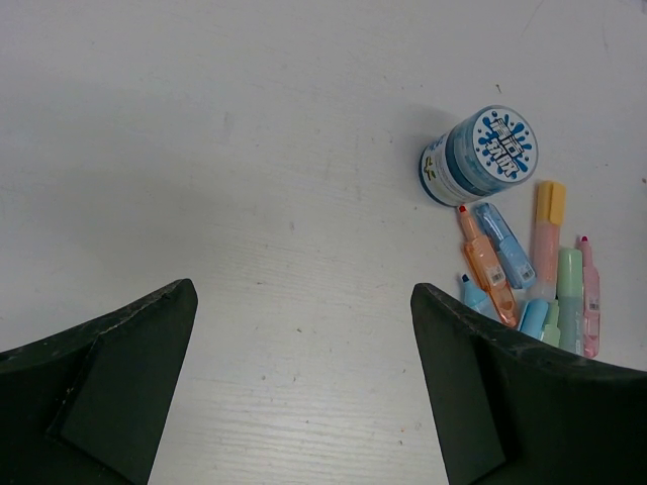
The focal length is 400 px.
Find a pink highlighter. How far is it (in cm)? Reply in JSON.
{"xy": [591, 278], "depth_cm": 38.0}
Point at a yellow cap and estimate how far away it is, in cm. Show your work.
Pixel: (551, 192)
Edge pixels: (548, 221), (552, 180)
Size in pixels = sqrt((552 - 548)**2 + (221 - 180)**2) = 41 px
True size ~ 4.1 cm
Depth = focal length * true size / size in pixels = 400 * 4.1 / 41 = 40.0 cm
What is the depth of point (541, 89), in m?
0.411
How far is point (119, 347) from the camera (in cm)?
9.5
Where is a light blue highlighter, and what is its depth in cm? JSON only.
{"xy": [520, 272], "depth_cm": 35.4}
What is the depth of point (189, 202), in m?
0.293
